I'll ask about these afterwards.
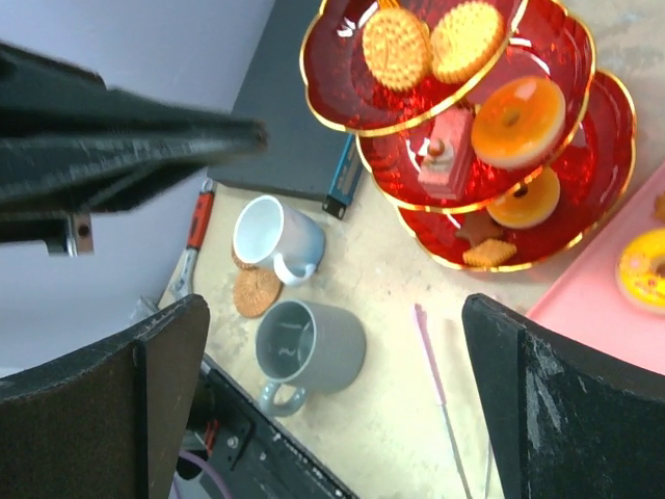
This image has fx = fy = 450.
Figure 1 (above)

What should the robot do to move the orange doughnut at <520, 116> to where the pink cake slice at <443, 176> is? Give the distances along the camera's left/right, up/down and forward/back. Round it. left by 2 inches, down by 2 inches and forward by 1 inch
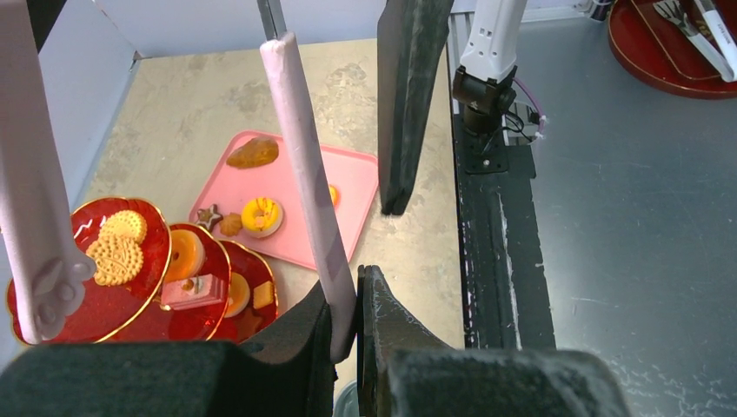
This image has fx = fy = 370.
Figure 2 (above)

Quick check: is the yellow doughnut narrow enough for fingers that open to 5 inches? yes
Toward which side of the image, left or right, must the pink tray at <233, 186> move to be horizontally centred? right
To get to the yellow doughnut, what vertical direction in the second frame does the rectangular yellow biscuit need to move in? up
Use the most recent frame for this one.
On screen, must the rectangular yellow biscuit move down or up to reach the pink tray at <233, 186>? up
